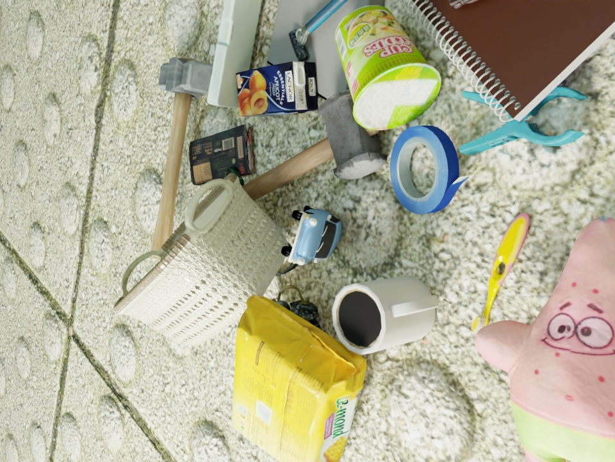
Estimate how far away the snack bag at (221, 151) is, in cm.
91.2
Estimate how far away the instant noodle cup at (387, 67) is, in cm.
64.0
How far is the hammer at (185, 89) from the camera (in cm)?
94.5
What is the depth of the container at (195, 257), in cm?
78.3
